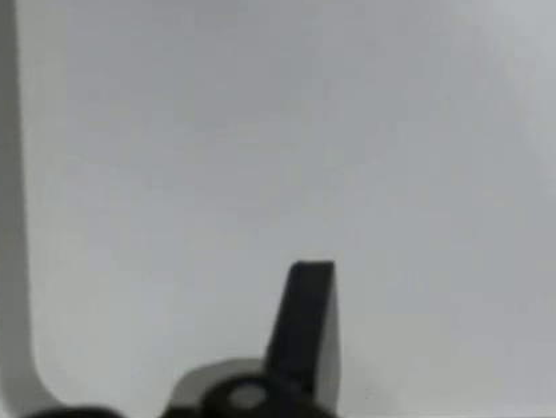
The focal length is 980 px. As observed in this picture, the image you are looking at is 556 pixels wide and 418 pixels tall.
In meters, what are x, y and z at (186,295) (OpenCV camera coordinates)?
(-0.033, 0.032, 0.373)

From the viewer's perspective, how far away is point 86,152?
1.110 ft

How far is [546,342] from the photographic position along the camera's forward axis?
398 mm

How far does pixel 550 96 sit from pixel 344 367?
0.14 metres

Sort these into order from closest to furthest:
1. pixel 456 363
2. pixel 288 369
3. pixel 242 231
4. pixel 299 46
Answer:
pixel 288 369, pixel 299 46, pixel 242 231, pixel 456 363

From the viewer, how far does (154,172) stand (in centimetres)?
34.4

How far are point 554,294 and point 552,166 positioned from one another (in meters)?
0.06

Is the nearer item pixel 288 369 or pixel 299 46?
pixel 288 369

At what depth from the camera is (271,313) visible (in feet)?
1.25

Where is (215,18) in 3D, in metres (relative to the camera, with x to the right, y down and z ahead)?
(-0.019, -0.060, 0.314)

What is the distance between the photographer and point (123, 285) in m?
0.37

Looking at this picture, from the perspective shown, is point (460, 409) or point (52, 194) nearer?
point (52, 194)

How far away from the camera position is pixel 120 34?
1.036 feet

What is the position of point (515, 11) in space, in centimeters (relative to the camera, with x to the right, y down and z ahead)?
(7.9, -6.6, 31.7)

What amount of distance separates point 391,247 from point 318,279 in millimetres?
220

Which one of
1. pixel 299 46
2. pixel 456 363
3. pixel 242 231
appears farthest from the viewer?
pixel 456 363

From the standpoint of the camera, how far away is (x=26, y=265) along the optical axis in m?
0.36

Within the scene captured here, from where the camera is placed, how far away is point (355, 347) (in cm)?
39.2

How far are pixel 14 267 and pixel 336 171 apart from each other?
0.389ft

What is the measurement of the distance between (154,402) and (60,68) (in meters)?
0.15

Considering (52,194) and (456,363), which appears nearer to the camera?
(52,194)

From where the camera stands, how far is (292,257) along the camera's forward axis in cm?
36.7

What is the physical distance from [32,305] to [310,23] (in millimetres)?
147
